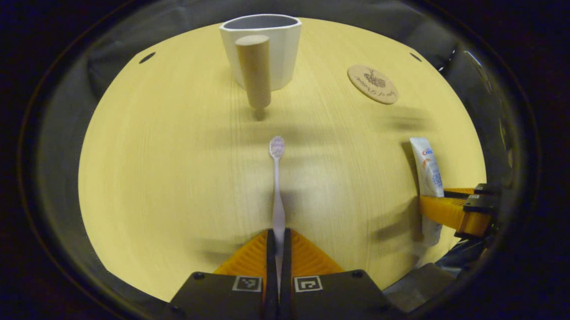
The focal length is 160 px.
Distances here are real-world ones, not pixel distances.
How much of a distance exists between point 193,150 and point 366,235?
8.84 inches

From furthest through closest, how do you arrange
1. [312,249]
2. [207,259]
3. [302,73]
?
[302,73], [207,259], [312,249]

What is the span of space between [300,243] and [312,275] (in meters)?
0.05

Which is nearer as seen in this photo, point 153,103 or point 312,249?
point 312,249

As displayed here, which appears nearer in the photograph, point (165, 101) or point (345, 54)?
point (165, 101)

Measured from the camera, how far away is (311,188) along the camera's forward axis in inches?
6.21

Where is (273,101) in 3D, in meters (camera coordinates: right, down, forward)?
(-0.013, -0.081, 0.183)

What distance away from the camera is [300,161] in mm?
165

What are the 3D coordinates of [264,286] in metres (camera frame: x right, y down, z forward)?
(-0.009, 0.075, 0.058)

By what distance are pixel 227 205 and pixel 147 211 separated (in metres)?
0.11

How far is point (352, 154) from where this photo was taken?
0.17 metres

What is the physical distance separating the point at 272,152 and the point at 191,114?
4.70 inches

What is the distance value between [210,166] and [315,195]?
114 mm

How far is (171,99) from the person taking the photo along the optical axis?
0.18 metres

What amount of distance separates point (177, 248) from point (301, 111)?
235mm

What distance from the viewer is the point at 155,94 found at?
180 mm

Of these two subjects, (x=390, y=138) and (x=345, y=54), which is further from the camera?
(x=345, y=54)

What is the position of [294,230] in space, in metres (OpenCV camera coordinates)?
(0.009, 0.074, 0.136)

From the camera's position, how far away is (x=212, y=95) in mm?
180

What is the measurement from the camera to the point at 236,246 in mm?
133

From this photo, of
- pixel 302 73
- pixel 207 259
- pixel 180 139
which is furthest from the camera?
pixel 302 73

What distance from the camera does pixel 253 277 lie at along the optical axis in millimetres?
61

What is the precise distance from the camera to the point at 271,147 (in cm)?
16.3
